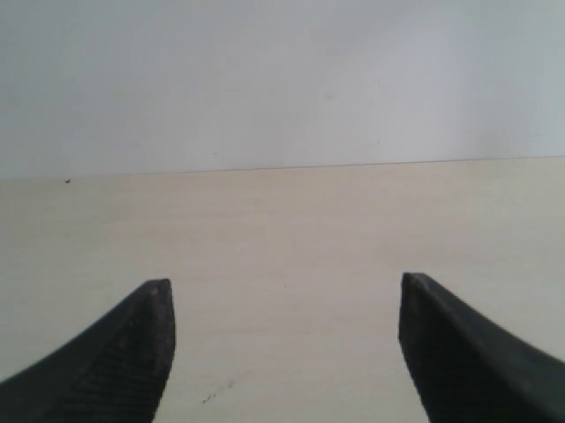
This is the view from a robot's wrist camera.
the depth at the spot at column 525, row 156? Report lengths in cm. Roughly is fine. 71
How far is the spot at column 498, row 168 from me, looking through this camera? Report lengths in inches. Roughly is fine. 27
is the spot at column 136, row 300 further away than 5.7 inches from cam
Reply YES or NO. NO
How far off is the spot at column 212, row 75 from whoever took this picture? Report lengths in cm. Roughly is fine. 60
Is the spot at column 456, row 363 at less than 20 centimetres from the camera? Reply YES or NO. YES
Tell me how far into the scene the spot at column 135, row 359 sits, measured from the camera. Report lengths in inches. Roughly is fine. 4
